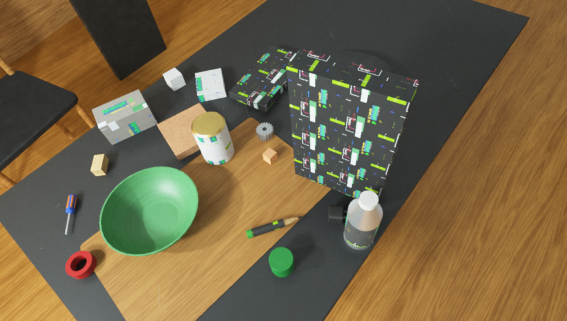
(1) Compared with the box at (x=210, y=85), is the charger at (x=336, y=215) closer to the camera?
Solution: Yes
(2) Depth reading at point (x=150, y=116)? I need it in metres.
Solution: 0.862
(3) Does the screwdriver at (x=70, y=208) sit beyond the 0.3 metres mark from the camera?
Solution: Yes
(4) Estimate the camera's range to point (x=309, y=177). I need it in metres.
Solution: 0.751
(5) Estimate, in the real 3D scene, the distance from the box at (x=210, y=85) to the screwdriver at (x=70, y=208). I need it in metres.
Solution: 0.444
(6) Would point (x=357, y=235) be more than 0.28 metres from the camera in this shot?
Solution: Yes
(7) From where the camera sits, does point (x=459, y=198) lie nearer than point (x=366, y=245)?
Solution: No
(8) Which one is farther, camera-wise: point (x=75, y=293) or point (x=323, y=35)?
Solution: point (x=323, y=35)
